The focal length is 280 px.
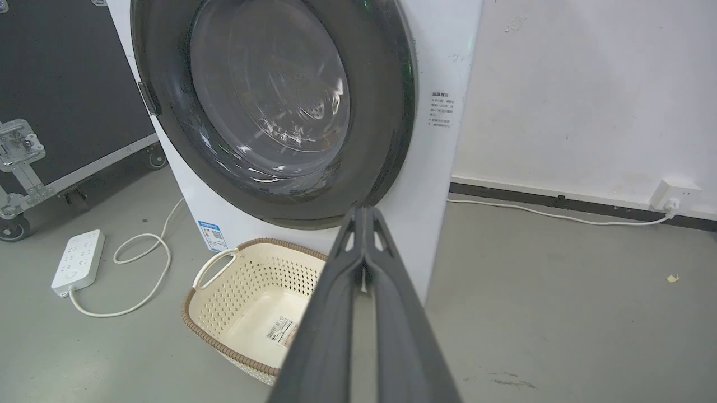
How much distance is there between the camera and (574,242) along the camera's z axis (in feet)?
2.636

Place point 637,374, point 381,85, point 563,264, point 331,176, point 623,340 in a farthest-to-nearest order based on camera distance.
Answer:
point 563,264
point 623,340
point 637,374
point 331,176
point 381,85

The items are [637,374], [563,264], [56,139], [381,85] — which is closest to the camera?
[381,85]

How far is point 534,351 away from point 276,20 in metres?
0.775

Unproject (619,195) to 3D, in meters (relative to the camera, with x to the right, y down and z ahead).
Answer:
(0.852, -0.011, 0.853)

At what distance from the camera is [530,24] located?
2.293 ft

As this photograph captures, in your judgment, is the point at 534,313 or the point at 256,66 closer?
the point at 256,66

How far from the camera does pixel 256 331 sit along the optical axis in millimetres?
604

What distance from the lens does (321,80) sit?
431 mm

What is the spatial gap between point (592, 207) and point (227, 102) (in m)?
1.106

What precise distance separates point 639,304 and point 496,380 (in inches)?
17.21

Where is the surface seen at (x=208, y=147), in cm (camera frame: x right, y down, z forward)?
(-28.6, -10.0, 52.5)

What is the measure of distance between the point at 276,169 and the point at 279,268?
258 mm

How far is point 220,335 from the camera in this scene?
577 mm

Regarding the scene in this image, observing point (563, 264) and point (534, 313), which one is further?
point (563, 264)

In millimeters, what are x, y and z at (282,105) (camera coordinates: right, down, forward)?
(-132, -167, 487)

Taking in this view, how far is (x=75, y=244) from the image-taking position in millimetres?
833

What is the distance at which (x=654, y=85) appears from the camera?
26.68 inches

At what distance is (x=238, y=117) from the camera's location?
0.528m

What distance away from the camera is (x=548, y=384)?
0.503 metres

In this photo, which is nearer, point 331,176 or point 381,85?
point 381,85

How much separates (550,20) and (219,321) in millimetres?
1080

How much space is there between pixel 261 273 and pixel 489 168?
792 mm
